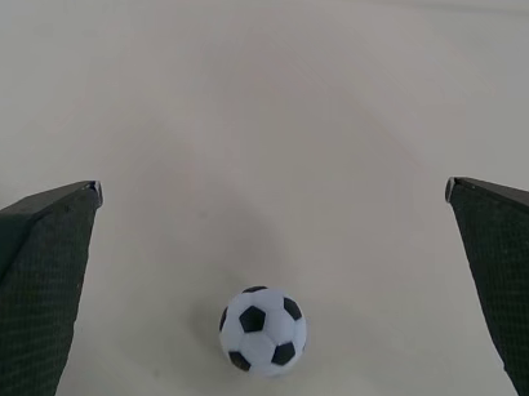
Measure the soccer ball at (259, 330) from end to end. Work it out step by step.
Physical span ≈ 2.2 cm
Edges: (221, 321), (305, 342)
Span in pixels = √((305 - 221)² + (342 - 321)²) = 87 px
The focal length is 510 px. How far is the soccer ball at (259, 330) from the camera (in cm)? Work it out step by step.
Depth = focal length × physical span / span in pixels = 510 × 2.2 / 87 = 12.9 cm
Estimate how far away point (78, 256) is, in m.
0.09
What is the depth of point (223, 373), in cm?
13.0
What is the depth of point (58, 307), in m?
0.08
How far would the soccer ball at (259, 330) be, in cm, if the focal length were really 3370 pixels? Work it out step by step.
Depth = focal length × physical span / span in pixels = 3370 × 2.2 / 87 = 85.2 cm
